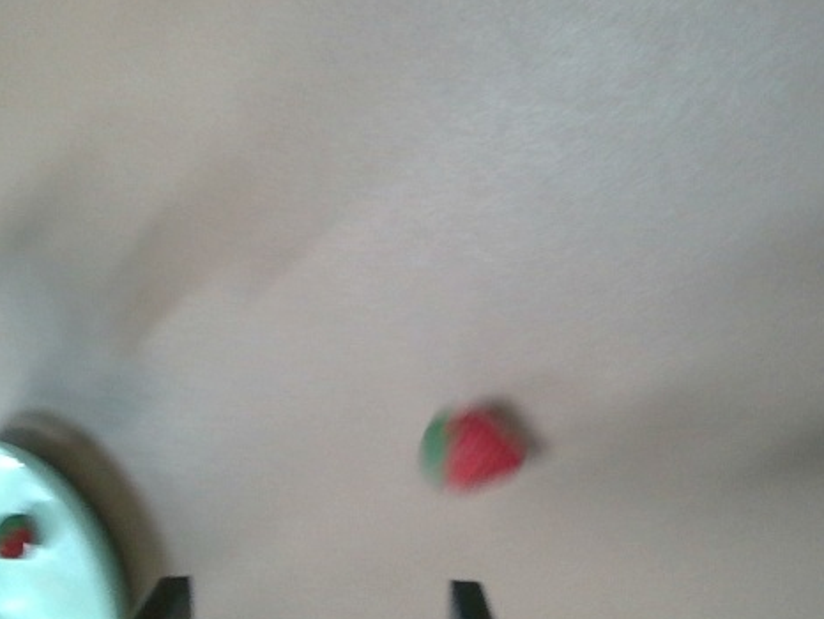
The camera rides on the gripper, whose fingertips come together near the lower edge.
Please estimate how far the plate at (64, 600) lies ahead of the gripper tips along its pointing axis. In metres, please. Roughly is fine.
0.33 m

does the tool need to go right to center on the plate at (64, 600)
nope

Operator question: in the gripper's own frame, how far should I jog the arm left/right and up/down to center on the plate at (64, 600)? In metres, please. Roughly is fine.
left by 0.21 m and down by 0.16 m

